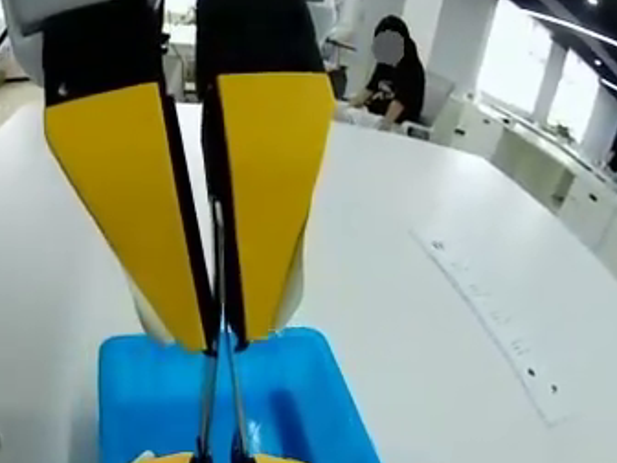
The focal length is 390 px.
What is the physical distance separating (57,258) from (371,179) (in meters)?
0.463

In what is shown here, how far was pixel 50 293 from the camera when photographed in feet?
0.786

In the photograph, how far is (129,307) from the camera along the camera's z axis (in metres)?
0.254

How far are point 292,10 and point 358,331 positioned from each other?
10.55 inches

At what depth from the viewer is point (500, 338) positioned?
351mm

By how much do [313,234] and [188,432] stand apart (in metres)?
0.260

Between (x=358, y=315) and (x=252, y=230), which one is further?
(x=358, y=315)

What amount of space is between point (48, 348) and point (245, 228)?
219 mm

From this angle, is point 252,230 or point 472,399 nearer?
point 252,230

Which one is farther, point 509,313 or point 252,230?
point 509,313

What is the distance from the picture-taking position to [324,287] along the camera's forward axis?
33.9cm

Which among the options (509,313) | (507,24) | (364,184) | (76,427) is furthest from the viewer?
(507,24)

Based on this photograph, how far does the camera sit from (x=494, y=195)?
0.777 meters

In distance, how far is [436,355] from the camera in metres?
0.305

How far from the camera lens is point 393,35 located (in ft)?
6.395

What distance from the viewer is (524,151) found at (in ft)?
8.725

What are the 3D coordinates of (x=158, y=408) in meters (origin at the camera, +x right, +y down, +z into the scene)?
(-0.082, 0.100, 0.190)

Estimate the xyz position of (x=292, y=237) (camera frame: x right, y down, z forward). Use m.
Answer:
(-0.003, 0.001, 0.066)

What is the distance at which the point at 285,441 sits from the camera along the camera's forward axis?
0.654 feet

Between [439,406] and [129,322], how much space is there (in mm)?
235

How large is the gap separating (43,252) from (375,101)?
2249mm

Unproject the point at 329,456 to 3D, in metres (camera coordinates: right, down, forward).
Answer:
(0.016, 0.116, 0.179)

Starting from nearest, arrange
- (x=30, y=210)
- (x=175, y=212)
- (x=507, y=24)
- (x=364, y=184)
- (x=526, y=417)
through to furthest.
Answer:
1. (x=175, y=212)
2. (x=526, y=417)
3. (x=30, y=210)
4. (x=364, y=184)
5. (x=507, y=24)
